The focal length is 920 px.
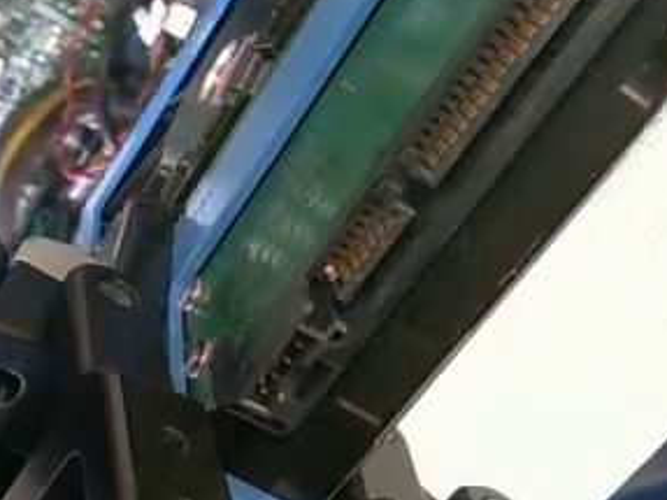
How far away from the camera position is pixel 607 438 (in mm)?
615

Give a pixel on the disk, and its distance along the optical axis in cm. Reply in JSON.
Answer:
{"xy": [412, 110], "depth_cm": 10.3}

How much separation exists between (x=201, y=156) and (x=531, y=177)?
0.07 meters

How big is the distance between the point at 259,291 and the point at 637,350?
1.677 feet

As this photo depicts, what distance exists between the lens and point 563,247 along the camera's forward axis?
539 millimetres

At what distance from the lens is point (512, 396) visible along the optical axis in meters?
0.58

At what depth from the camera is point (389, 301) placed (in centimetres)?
10.4

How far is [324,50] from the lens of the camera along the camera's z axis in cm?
12.3

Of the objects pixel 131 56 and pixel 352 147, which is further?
pixel 131 56

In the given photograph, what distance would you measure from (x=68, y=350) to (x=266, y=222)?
0.03 meters

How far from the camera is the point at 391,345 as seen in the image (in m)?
0.11

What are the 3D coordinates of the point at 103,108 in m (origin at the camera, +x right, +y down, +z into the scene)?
(-0.094, -0.058, 0.372)

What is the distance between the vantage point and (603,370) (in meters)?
0.59

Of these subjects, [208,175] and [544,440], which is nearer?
[208,175]

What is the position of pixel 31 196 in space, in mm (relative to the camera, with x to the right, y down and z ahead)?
(-129, -23, 382)

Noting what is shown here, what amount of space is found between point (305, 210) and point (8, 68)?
34.7 centimetres

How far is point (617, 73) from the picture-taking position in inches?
3.80

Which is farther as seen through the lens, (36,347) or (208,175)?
(208,175)
